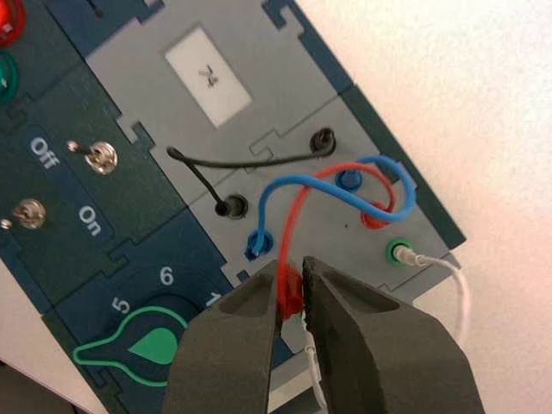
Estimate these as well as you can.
what is distance of the green socket seen at x=398, y=252 to the camera
Roughly is fine.
=> 185 millimetres
From this vantage point, how far off is the spot at x=541, y=49? Roughly is fine.
=> 264 millimetres
Compute the depth of the spot at x=106, y=90 in camera coordinates. Roughly is fine.
=> 198 millimetres
Figure out whether the spot at x=51, y=335 or the spot at x=218, y=185 is nearer the camera.
=> the spot at x=218, y=185
